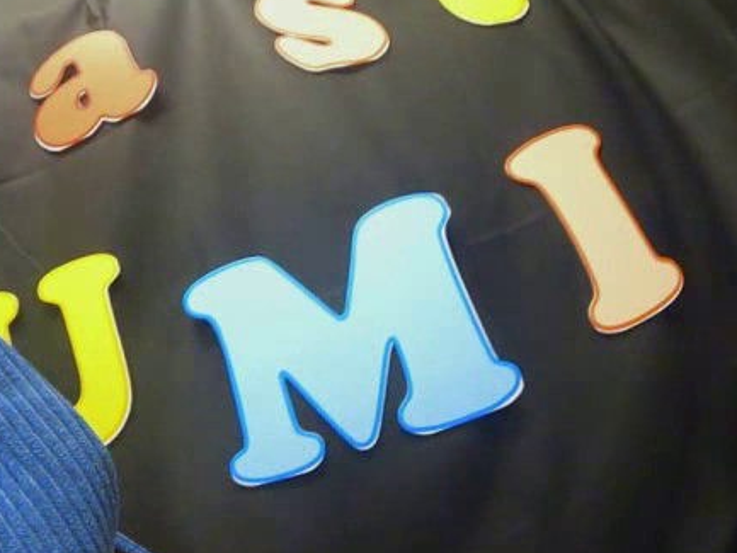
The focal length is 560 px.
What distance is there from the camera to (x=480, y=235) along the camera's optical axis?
2.324ft

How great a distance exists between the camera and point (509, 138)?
0.75 metres

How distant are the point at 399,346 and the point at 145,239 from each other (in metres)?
0.36

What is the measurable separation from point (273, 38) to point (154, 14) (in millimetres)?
224

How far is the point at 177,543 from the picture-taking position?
57.3cm

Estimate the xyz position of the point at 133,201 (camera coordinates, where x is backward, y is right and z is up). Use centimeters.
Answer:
(-68.9, -31.6, 12.0)

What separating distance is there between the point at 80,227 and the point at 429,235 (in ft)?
1.57

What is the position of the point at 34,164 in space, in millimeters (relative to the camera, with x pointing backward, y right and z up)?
(-696, -489, 206)

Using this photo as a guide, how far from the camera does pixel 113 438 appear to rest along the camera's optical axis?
0.60 metres

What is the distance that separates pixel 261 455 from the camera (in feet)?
2.00

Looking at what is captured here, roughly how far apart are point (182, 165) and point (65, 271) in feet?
0.77

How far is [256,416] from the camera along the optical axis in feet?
2.03

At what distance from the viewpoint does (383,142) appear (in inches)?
28.80

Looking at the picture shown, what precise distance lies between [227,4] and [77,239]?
51.1 cm

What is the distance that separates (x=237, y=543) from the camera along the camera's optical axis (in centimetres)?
58.6

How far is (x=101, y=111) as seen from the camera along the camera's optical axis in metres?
0.72

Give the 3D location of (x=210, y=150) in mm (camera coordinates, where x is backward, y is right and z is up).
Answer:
(-711, -207, 198)

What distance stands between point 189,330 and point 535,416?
0.46 m
